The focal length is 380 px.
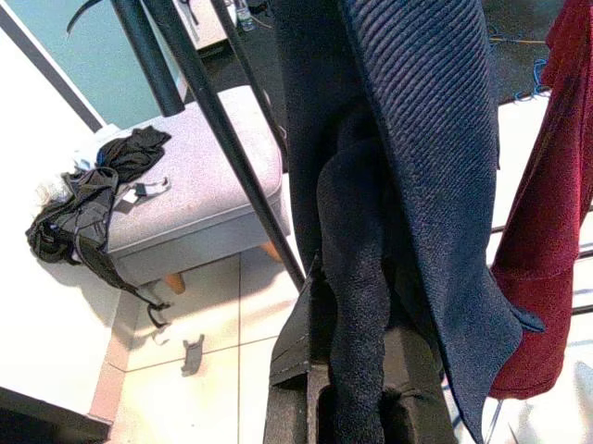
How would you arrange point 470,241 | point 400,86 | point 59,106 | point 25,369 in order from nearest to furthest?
point 400,86, point 470,241, point 25,369, point 59,106

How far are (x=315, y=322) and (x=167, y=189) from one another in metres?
0.868

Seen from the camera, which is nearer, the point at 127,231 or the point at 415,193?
the point at 415,193

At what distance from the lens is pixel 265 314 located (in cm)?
101.6

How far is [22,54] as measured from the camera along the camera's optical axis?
1.007 metres

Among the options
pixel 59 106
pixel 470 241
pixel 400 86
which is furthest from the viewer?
pixel 59 106

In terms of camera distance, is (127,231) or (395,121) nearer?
(395,121)

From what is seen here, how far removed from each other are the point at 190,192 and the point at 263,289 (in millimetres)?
375

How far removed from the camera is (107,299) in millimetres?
1042

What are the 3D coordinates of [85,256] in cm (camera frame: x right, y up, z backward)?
(-47.7, -7.7, -83.3)

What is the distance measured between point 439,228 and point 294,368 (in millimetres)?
37

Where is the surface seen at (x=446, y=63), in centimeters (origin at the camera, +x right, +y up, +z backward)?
(2.4, 2.7, -6.3)

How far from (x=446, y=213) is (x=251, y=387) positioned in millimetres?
927

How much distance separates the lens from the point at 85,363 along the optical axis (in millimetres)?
913

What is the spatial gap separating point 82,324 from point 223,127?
0.844 meters

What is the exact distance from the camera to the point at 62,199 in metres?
0.871

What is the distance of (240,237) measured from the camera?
917 mm

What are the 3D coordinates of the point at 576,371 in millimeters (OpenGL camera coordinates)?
(525, -285, -718)

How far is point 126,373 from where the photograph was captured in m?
1.027

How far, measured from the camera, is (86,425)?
0.861 meters

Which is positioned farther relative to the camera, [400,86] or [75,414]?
[75,414]

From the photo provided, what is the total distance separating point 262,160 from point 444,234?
2.644 ft

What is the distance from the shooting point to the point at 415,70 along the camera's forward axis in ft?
0.200
